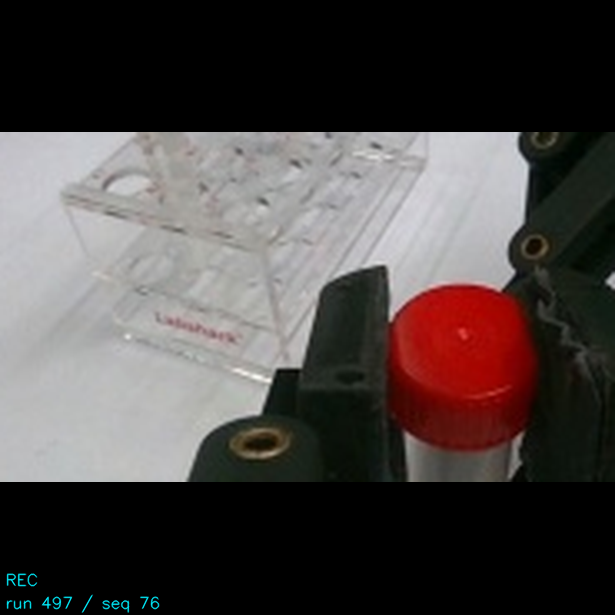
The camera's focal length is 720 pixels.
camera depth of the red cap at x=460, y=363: 88 mm.
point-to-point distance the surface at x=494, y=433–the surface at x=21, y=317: 276 mm.
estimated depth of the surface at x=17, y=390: 294 mm.
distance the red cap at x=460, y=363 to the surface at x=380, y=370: 14 mm.
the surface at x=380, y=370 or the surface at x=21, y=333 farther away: The surface at x=21, y=333.
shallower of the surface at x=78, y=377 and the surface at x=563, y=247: The surface at x=563, y=247.
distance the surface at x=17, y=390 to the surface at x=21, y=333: 32 mm.
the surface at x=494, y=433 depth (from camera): 87 mm.
